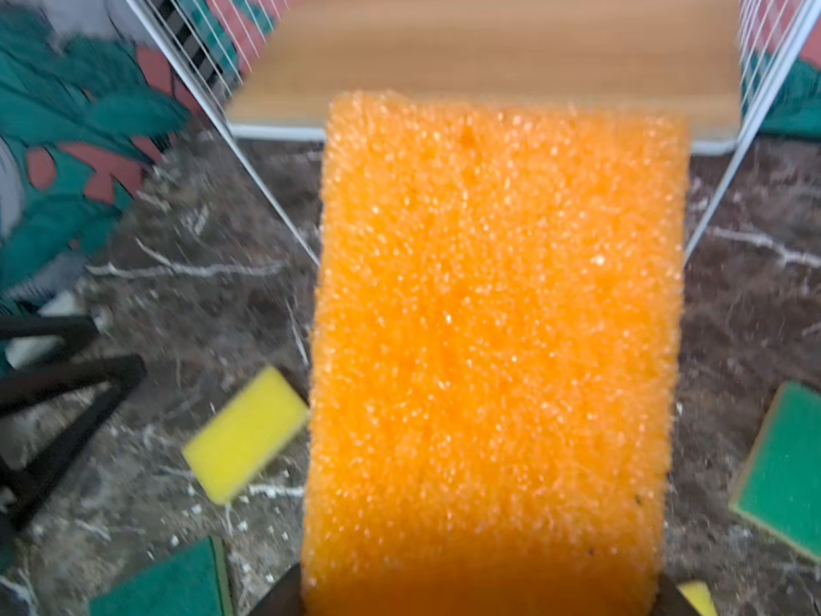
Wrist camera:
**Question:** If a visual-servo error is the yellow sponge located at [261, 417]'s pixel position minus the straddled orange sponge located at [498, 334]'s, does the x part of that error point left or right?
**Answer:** Left.

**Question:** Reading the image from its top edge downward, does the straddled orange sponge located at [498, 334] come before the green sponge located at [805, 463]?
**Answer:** Yes.

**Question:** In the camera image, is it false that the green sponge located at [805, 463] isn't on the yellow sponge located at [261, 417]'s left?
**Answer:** No.

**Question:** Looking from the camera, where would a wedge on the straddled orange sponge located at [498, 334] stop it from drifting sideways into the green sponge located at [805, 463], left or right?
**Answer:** Right.

